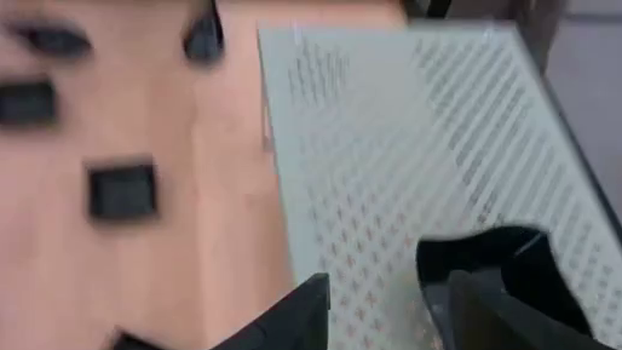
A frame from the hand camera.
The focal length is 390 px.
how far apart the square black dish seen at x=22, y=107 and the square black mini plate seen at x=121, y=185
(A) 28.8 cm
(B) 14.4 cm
B
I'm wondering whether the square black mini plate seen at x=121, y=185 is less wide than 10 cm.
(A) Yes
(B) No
A
